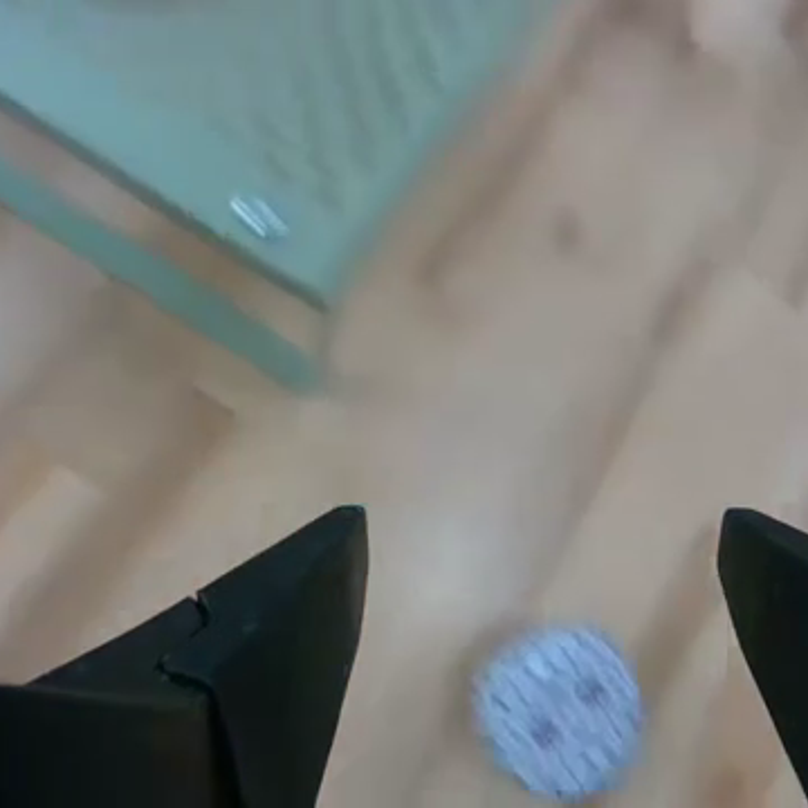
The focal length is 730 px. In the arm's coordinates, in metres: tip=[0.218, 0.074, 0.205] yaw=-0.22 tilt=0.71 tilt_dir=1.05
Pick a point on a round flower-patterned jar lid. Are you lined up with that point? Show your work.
Round flower-patterned jar lid: pixel (557, 694)
Going straight down, the gripper lands at: (386, 613)
Gap right in the image ~ 0.060 m
Gap up in the image ~ -0.031 m
Image right, in the arm's axes = (cos(yaw), sin(yaw)) = (cos(-0.22), sin(-0.22)) = (0.976, -0.218)
Image up, in the arm's axes = (-sin(yaw), cos(yaw)) = (0.218, 0.976)
Move = gap right * image right + gap up * image up = 0.060 * (0.976, -0.218) + (-0.031) * (0.218, 0.976) = (0.052, -0.043) m
Target = tip + move = (0.218, 0.074) + (0.052, -0.043) = (0.270, 0.031) m
Distance to move = sqrt(0.052**2 + (-0.043)**2) = 0.067 m
Lined up (within 0.02 m)? 0.067 >= 0.02, so no
